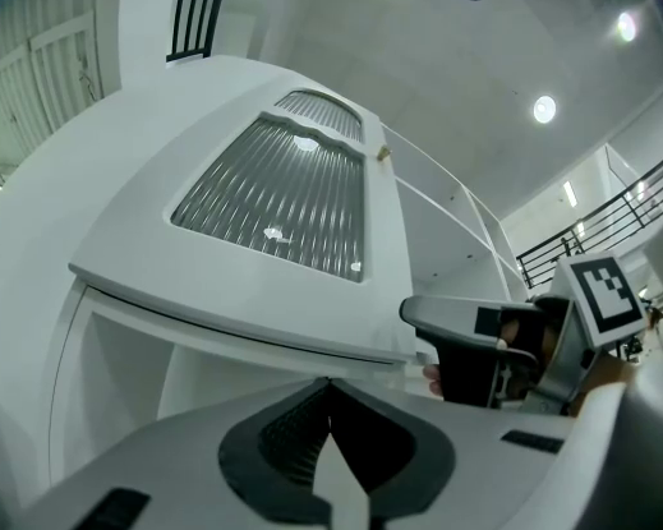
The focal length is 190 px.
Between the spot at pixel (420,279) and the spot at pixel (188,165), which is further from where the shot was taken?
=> the spot at pixel (420,279)
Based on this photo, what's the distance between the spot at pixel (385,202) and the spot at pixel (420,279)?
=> roughly 43.8 cm
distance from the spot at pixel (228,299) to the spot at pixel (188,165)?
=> roughly 14.1 cm
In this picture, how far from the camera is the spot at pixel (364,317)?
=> roughly 15.3 cm
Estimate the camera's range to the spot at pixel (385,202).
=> roughly 25.2 cm
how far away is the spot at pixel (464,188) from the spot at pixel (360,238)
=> roughly 65.3 cm
